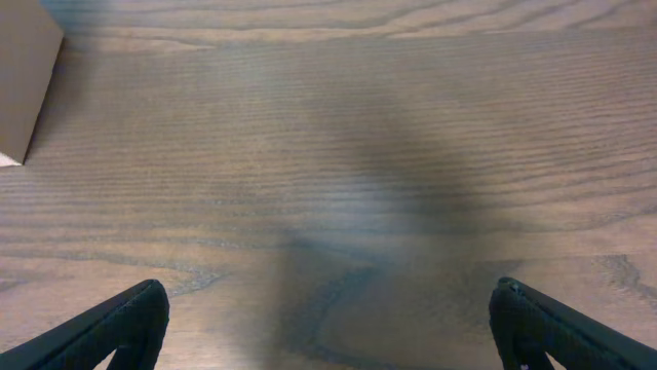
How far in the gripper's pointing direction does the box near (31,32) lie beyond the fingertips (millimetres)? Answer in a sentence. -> In the pointing direction, the distance still to close between the jaws and the box near (31,32) is 196 millimetres.
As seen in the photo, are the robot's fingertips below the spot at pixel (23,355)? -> No.
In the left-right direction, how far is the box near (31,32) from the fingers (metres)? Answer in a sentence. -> Lining my fingers up with the box near (31,32) takes a sideways move of 0.220 metres left.
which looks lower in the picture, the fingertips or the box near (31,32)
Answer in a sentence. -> In the picture, the fingertips appear lower than the box near (31,32).
